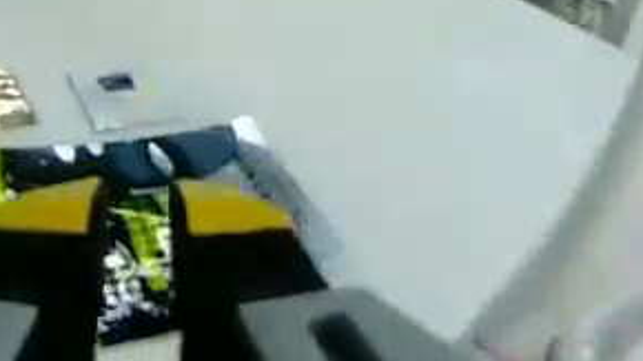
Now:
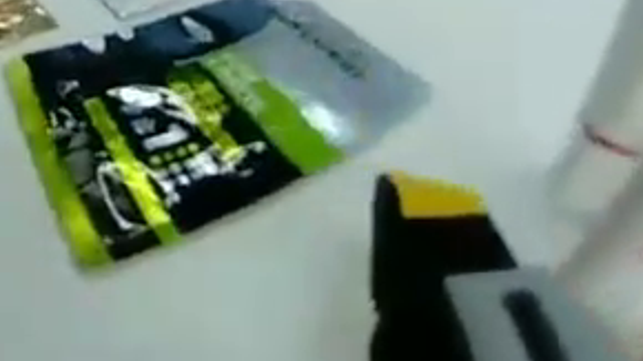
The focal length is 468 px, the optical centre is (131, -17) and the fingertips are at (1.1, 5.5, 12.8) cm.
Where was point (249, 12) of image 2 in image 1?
[212, 151]
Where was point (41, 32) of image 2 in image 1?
[20, 126]
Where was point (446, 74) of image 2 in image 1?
[373, 248]
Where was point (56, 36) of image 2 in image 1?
[33, 135]
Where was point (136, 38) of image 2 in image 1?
[104, 156]
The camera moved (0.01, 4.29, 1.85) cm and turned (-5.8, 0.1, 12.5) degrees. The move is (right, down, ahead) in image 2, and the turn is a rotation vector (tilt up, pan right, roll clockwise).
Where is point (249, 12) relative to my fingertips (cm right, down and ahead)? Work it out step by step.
Match in image 1: (212, 151)
Lens distortion: too large to triangulate
Depth by eye ≈ 24.6 cm
Right of the camera ≈ 6.4 cm
Down from the camera ≈ 1.5 cm
Offset = (right, down, depth) - fingertips = (6.4, 1.5, 24.6) - (1.1, 5.5, 12.8) = (5.3, -4.0, 11.8) cm
Between the fingers? no
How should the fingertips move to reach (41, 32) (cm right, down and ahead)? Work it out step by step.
Match in image 1: (20, 126)
Lens distortion: too large to triangulate
Depth by eye ≈ 24.2 cm
Right of the camera = (x - centre x) * depth / focal length = (41 - 131) * 24.2 / 468 = -4.7 cm
Down from the camera = (y - centre y) * depth / focal length = (32 - (-17)) * 24.2 / 468 = 2.5 cm
Offset = (right, down, depth) - fingertips = (-4.7, 2.5, 24.2) - (1.1, 5.5, 12.8) = (-5.8, -3.0, 11.4) cm
Between the fingers? no
